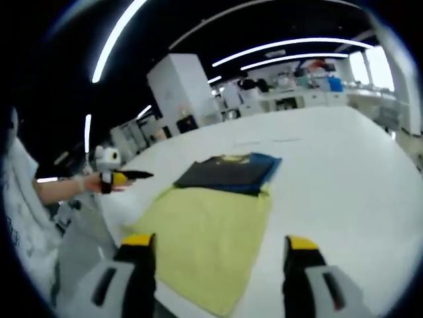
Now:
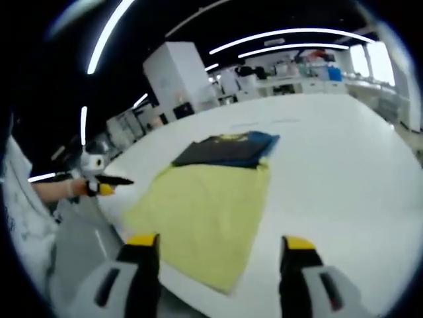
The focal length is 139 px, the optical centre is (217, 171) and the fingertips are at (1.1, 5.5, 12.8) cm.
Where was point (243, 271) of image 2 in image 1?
[242, 295]
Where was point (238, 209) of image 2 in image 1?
[238, 237]
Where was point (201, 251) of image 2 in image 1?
[200, 275]
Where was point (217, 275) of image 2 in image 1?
[216, 300]
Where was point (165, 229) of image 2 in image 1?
[165, 250]
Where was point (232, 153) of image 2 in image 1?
[234, 177]
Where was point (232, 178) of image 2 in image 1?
[234, 205]
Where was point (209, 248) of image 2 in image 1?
[208, 273]
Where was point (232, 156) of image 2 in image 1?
[233, 181]
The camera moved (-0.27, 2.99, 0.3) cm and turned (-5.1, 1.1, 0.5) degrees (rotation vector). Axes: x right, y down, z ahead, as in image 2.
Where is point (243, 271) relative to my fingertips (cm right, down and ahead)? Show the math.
In image 1: (242, 295)
Lens distortion: too large to triangulate
Depth by eye ≈ 13.8 cm
Right of the camera ≈ 3.1 cm
Down from the camera ≈ 12.4 cm
Offset = (right, down, depth) - fingertips = (3.1, 12.4, 13.8) - (1.1, 5.5, 12.8) = (2.0, 6.9, 1.0) cm
Between the fingers? no
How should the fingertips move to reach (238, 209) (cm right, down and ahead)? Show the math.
In image 1: (238, 237)
Lens distortion: too large to triangulate
Depth by eye ≈ 22.3 cm
Right of the camera = (x - centre x) × depth / focal length = (238 - 217) × 22.3 / 139 = 3.4 cm
Down from the camera = (y - centre y) × depth / focal length = (209 - 171) × 22.3 / 139 = 6.1 cm
Offset = (right, down, depth) - fingertips = (3.4, 6.1, 22.3) - (1.1, 5.5, 12.8) = (2.3, 0.6, 9.5) cm
Between the fingers? no
